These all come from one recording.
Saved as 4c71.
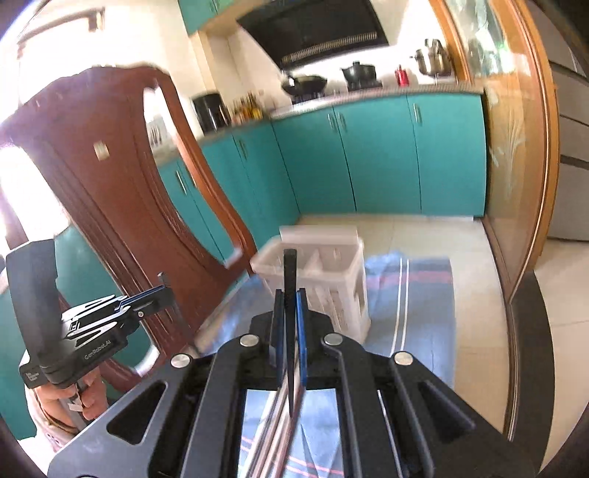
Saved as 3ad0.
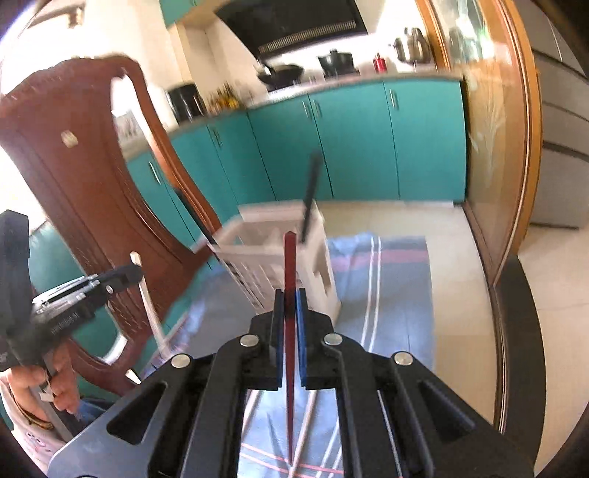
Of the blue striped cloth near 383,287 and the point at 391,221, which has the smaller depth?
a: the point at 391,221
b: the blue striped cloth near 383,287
b: the blue striped cloth near 383,287
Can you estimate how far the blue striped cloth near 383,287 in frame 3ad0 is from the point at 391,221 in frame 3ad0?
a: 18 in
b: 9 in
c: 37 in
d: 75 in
c: 37 in
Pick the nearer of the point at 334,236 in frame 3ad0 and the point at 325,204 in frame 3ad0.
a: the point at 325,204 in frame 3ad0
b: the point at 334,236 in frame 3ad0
b: the point at 334,236 in frame 3ad0
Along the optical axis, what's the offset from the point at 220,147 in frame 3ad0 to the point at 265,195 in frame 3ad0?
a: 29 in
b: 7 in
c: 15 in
c: 15 in
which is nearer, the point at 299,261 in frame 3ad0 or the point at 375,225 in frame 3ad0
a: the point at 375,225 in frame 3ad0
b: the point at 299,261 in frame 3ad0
b: the point at 299,261 in frame 3ad0
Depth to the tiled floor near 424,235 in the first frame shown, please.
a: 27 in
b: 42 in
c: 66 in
b: 42 in
